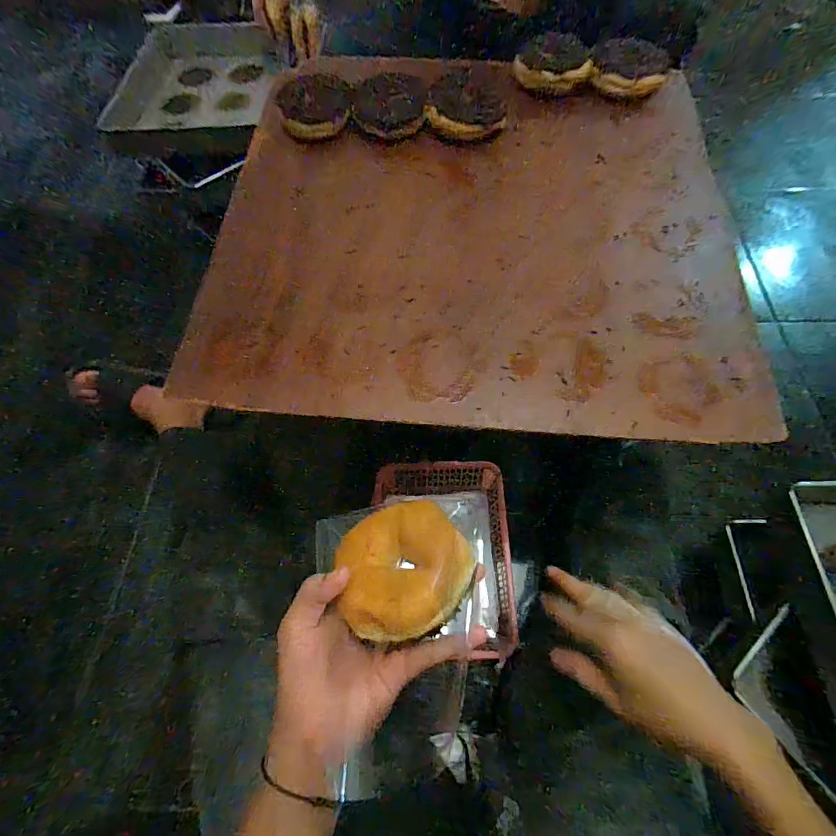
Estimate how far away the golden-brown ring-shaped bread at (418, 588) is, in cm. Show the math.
Edges: (404, 501), (404, 642)
Real size ≈ 9.2 cm
Apparent size = 642 - 501 = 141 px
Focal length ≈ 430 px
Distance = focal length · real size / apparent size = 430 · 9.2 / 141 = 28.1 cm
